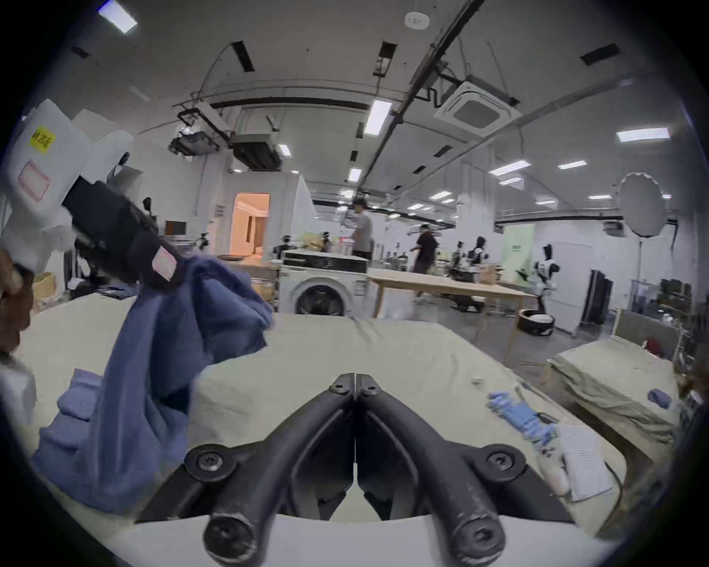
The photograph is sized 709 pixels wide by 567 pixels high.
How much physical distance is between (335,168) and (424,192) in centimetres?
397.5

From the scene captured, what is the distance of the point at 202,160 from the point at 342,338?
22.477 ft

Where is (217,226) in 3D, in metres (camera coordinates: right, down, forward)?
(-4.117, -1.722, 5.319)

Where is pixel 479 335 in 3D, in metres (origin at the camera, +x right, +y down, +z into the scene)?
(1.754, 0.724, 2.548)

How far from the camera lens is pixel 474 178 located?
5.511 metres

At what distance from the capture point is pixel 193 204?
459.0 cm

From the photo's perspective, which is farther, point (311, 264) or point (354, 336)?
point (311, 264)

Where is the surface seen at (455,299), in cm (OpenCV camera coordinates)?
(205.9, 31.6, 394.3)

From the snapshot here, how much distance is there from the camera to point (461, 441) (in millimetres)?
296

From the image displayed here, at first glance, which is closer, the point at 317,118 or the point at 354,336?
the point at 354,336

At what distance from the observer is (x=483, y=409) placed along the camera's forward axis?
38.6 centimetres

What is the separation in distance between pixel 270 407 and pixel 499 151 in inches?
332.20

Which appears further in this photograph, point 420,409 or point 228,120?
point 228,120

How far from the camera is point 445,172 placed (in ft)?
21.879

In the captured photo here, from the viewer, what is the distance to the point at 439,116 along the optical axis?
248.6cm

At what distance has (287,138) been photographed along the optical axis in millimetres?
6468

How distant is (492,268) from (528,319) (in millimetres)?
1565

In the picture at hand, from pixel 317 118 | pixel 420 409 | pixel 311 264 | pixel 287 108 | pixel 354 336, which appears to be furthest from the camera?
pixel 317 118

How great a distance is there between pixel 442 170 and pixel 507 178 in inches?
98.01

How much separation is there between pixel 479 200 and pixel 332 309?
21.417 feet

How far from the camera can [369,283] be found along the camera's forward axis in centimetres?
143.1

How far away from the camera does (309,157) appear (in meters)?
7.919

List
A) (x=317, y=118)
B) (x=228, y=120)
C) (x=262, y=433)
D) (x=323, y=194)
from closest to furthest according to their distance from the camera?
(x=262, y=433) → (x=228, y=120) → (x=317, y=118) → (x=323, y=194)
